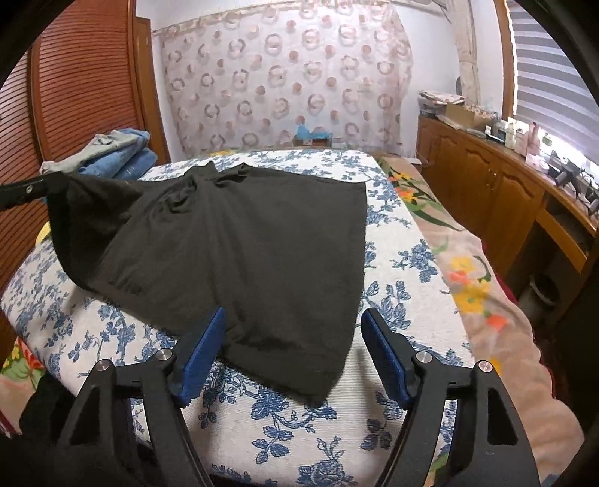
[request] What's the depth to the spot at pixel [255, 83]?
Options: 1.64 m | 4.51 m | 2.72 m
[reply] 1.64 m
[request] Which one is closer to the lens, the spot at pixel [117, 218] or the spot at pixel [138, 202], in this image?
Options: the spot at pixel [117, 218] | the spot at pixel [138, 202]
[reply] the spot at pixel [117, 218]
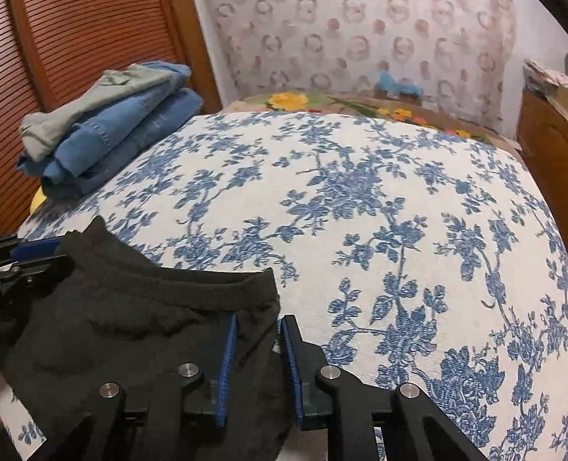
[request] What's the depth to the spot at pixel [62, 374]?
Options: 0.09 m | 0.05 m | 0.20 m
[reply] 0.09 m
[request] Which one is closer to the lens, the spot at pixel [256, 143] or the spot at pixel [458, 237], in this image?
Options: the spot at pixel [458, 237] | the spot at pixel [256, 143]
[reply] the spot at pixel [458, 237]
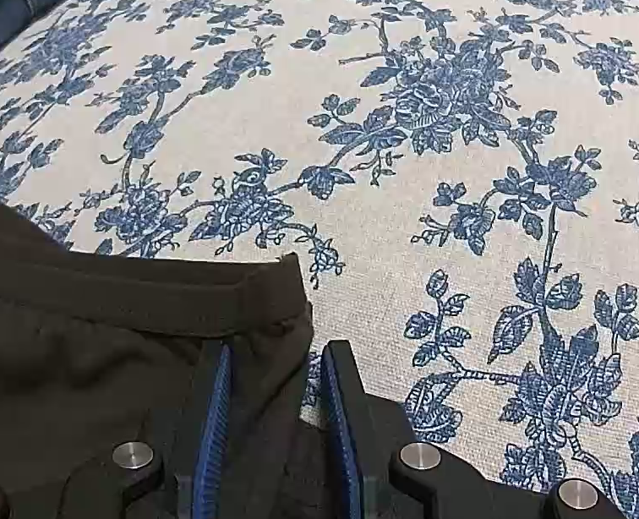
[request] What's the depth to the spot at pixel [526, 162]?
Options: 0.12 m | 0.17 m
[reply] 0.17 m
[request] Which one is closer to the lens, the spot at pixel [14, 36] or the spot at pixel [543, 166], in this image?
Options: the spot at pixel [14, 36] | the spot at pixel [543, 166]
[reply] the spot at pixel [543, 166]
